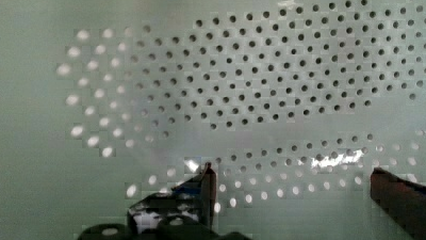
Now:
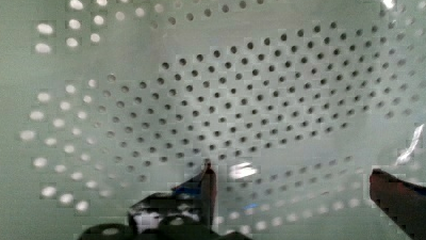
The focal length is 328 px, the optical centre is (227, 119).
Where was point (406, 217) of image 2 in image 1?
on the gripper
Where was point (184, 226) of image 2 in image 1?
on the gripper
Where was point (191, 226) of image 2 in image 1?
on the gripper
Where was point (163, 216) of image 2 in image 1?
on the gripper
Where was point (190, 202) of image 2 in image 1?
on the gripper
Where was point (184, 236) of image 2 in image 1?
on the gripper
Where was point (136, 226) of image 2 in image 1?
on the gripper
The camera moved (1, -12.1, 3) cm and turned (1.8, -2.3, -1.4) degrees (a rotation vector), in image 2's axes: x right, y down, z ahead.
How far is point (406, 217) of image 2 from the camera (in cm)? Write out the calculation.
In image 1: it moves with the camera, so can't triangulate
Depth by eye ≈ 14.0 cm
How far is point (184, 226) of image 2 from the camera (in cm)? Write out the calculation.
In image 1: it moves with the camera, so can't triangulate
Depth by eye ≈ 10.0 cm
